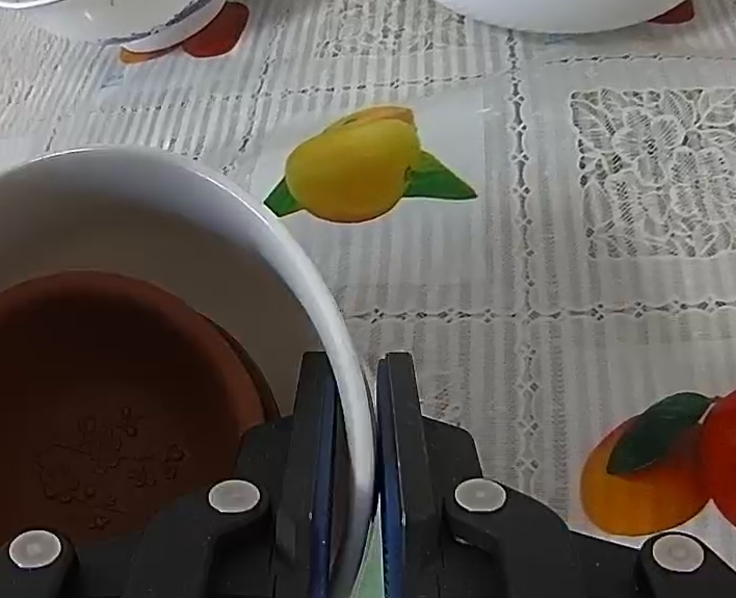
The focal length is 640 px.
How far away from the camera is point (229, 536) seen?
0.248 feet

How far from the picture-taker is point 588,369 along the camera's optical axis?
0.209 meters

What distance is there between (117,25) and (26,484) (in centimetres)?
24.6

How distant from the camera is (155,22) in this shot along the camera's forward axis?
290 millimetres

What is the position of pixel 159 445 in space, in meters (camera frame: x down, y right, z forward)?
(0.030, -0.041, 0.121)

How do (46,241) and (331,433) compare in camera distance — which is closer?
(331,433)

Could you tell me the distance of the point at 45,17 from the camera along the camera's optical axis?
0.267 meters

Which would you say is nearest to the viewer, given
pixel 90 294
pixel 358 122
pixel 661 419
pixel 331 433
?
pixel 331 433

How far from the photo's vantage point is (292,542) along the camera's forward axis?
7.7 centimetres

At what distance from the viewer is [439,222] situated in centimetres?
24.5

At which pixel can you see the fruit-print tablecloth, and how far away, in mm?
[653, 165], 235 mm

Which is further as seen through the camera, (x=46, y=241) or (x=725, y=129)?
(x=725, y=129)

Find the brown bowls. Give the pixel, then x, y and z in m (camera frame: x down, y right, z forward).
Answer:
[74, 412], at (0.025, -0.060, 0.122)

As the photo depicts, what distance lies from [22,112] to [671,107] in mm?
355

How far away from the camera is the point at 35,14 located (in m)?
0.264

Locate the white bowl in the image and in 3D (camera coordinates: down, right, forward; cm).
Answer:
(93, 207), at (-1.9, -6.1, 13.2)

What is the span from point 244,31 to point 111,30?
77 millimetres

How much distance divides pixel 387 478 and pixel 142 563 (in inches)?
1.43

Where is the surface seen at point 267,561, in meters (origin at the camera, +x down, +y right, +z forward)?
(0.033, -0.012, 0.076)

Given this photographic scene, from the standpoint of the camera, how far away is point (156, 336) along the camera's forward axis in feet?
0.392
